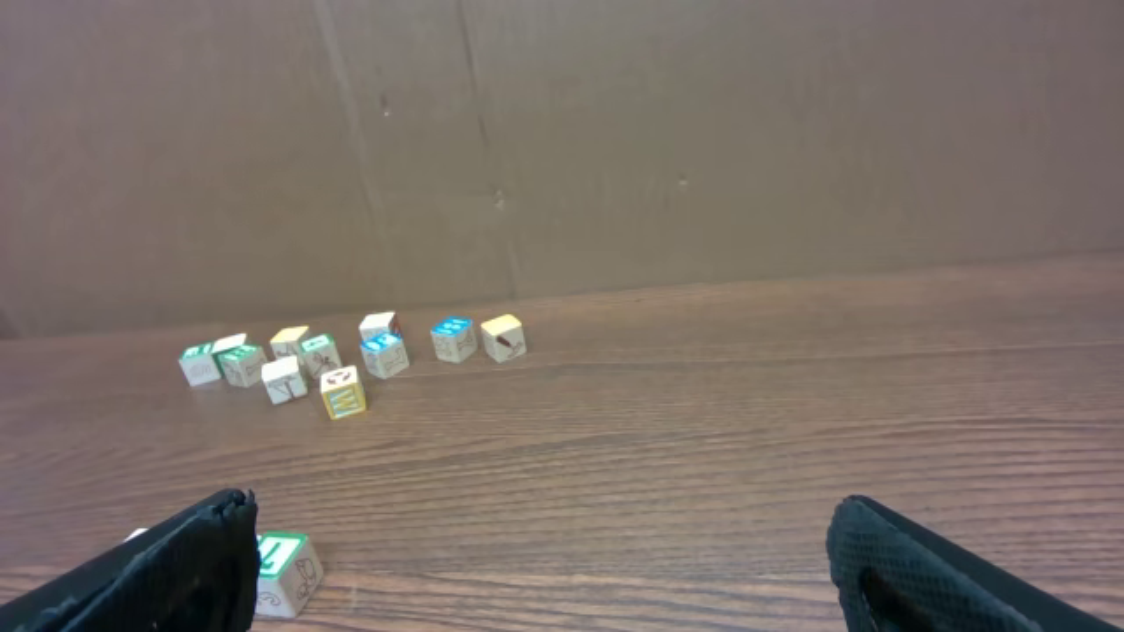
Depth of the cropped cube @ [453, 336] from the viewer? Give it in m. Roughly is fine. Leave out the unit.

0.53

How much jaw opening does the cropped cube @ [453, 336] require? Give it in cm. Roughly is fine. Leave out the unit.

4

